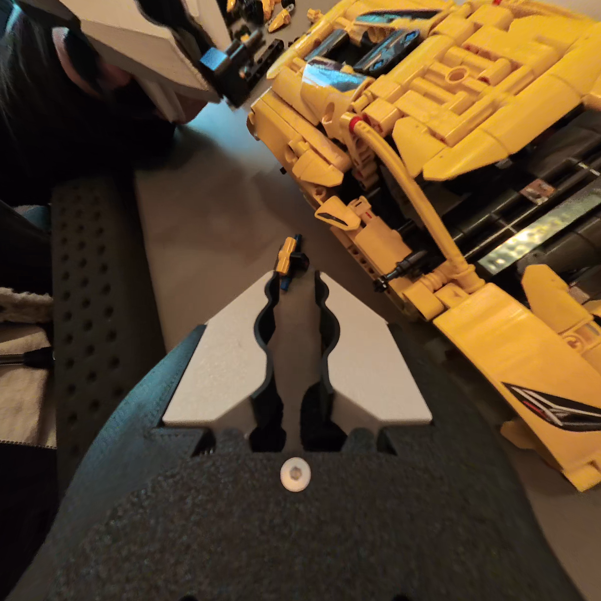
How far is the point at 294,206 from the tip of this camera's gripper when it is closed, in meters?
0.06

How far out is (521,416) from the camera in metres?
0.08

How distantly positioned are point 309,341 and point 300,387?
0.090 feet

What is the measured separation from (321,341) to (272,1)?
340mm

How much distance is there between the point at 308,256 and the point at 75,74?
0.693 ft

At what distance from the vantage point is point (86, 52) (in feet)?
0.44

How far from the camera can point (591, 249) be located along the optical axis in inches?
3.33

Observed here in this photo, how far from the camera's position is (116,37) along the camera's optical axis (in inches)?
4.22

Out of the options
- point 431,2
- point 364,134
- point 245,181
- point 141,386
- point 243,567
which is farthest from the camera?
point 245,181

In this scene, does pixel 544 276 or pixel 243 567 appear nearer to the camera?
pixel 243 567

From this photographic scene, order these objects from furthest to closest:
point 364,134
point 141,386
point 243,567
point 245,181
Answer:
point 245,181, point 364,134, point 141,386, point 243,567

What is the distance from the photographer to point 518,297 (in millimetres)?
95

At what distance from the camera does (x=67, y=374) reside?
19.6 centimetres

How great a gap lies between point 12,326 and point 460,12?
36.0 cm

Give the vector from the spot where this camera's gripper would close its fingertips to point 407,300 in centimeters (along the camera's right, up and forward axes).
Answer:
(4.6, -1.5, -4.6)

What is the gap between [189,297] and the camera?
7.85 inches

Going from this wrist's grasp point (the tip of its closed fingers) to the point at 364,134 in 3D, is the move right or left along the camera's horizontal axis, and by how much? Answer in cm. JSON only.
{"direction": "right", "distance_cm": 2.6}

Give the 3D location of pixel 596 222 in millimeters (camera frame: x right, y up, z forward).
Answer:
(100, 26, 85)

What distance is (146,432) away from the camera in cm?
6.1

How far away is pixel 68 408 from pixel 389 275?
24.1cm

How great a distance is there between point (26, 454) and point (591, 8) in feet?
1.43

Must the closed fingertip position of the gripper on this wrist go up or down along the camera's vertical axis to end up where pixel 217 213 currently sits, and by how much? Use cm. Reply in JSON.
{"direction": "up", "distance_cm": 5.8}

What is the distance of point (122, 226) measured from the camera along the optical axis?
230mm

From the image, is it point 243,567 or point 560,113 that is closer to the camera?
point 243,567

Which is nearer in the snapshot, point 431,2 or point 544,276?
point 544,276

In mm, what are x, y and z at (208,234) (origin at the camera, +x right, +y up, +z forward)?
(-77, 55, 210)

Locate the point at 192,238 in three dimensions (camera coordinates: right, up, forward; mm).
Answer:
(-92, 53, 215)
